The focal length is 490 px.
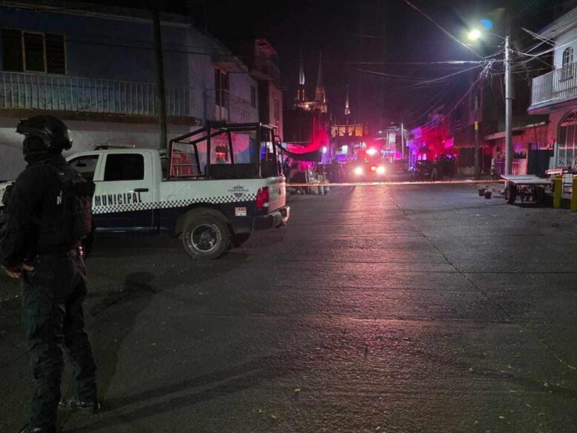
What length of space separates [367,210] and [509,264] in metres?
8.11

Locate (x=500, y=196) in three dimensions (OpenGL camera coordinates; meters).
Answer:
(8.87, 0.82, -20.37)

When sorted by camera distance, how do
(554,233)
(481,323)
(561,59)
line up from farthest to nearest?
(561,59)
(554,233)
(481,323)

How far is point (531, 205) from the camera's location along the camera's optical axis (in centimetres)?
1663

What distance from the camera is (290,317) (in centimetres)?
541

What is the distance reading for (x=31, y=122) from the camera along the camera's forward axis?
10.3 feet

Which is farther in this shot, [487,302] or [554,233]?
[554,233]

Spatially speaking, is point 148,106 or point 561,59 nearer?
point 148,106

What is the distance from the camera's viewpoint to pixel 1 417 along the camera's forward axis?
3.36 metres

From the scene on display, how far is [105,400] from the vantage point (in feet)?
11.7

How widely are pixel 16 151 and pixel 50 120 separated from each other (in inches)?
650

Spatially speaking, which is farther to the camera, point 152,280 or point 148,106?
point 148,106

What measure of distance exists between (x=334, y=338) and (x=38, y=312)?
2.70 metres

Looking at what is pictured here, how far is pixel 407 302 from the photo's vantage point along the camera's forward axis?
233 inches

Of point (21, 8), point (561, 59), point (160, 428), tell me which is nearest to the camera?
point (160, 428)

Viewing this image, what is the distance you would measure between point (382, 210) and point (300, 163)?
11.2 m

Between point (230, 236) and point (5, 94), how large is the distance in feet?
40.0

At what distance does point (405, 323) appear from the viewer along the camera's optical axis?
16.9 ft

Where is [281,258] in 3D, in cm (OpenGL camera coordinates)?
(-12, -74, -866)

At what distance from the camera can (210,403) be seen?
138 inches

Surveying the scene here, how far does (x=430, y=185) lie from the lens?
3097 cm

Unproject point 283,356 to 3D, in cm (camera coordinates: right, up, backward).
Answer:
(-5, -125, -434)

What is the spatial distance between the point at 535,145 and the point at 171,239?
2313 centimetres
